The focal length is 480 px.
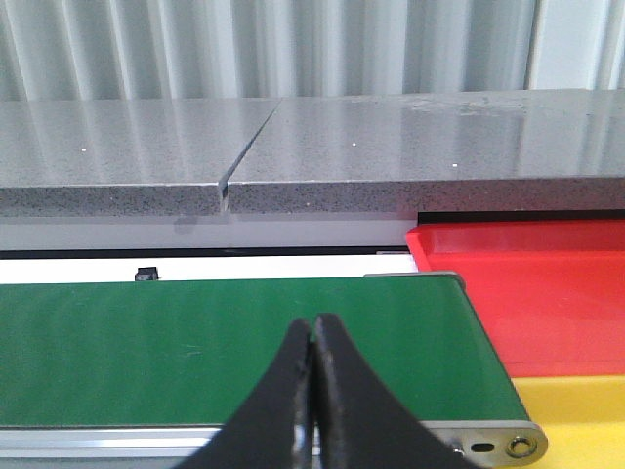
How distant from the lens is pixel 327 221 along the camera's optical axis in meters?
0.54

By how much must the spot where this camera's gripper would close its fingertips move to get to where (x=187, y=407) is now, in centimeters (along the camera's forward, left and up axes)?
(14.1, 6.9, -6.7)

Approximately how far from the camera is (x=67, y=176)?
56.1cm

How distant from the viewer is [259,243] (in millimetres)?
562

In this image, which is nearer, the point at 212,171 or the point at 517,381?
the point at 517,381

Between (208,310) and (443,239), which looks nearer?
(208,310)

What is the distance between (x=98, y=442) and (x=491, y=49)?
97.4 cm

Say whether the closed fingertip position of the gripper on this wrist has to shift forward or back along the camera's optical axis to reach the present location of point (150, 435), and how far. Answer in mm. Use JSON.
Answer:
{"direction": "forward", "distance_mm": 129}

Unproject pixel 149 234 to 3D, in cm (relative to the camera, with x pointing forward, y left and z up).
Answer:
(56.2, 19.4, -1.3)

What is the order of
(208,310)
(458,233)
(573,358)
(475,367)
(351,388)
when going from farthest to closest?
(458,233) > (573,358) > (208,310) > (475,367) > (351,388)

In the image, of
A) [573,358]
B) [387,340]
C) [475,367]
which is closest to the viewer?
[475,367]

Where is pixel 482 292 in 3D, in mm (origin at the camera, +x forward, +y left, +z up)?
(466, -162, -66)

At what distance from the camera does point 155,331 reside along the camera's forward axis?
319mm

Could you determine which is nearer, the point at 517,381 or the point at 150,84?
the point at 517,381

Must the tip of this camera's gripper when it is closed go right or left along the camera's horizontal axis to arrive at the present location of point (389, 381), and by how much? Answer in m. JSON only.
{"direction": "right", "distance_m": 0.041}

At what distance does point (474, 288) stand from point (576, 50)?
715 mm

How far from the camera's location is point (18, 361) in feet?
0.97

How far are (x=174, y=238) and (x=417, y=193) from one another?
0.932ft

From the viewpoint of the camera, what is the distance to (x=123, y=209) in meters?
0.54

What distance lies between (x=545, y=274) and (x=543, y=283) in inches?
0.77

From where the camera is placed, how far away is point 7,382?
0.28 meters

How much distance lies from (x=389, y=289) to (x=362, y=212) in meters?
0.18

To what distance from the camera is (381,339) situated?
30.4cm

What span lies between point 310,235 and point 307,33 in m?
0.59

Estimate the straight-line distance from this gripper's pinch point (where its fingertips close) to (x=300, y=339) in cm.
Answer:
2.0

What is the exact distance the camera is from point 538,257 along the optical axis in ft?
1.71

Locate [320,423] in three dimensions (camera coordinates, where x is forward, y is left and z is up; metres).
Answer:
(0.094, -0.001, -0.039)
